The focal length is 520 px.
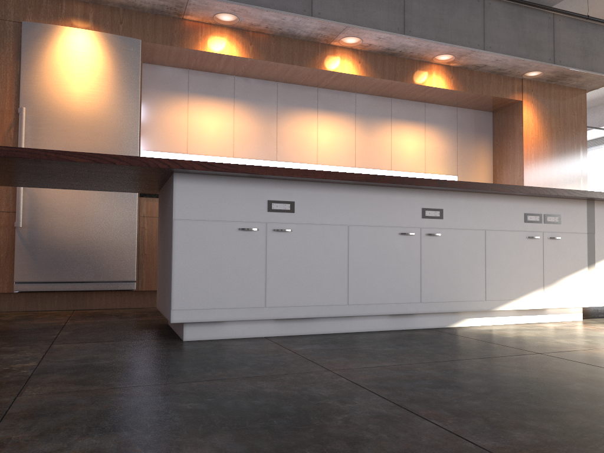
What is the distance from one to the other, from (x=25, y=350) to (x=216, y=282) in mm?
966

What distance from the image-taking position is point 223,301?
2.87 metres

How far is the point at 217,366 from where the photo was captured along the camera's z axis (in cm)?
218

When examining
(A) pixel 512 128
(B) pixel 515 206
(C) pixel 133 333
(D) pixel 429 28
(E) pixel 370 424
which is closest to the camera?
(E) pixel 370 424

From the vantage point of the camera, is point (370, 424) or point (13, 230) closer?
point (370, 424)

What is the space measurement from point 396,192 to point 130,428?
231 centimetres

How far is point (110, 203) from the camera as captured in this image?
4.58m

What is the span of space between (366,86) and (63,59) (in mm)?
3115

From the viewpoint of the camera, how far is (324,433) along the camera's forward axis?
1.35 meters

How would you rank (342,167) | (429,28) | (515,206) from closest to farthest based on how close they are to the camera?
1. (515,206)
2. (429,28)
3. (342,167)

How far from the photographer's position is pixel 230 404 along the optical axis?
63.4 inches

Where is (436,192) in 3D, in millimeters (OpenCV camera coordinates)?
(740, -298, 3434)

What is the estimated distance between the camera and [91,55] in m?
4.56

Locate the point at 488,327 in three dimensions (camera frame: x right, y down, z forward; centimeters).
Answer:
(111, 60, 353)

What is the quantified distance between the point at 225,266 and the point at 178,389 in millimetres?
1156

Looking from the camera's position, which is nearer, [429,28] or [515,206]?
[515,206]

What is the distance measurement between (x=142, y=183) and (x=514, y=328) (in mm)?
2562

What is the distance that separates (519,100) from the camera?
6483 millimetres

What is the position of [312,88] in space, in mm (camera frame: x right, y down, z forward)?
(-139, -1722, 6007)

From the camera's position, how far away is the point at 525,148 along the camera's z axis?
6.46 metres

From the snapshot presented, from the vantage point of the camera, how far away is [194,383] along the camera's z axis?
1.88m

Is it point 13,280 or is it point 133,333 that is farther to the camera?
point 13,280

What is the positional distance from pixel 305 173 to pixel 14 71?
306 cm
